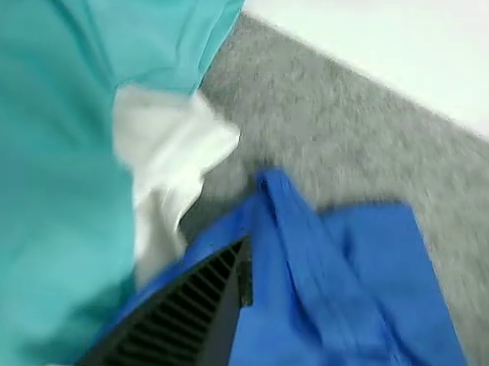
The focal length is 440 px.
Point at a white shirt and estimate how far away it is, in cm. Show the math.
Position in the image: (167, 162)
Endpoints: (175, 93), (175, 258)
Span in pixels = 258 − 93 = 165 px
True span ≈ 8.7 cm
Distance from the camera = focal length × true span ÷ span in pixels = 440 × 8.7 ÷ 165 = 23.2 cm
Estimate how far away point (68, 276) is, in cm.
19.7
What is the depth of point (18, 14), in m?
0.217
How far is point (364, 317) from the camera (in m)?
0.230
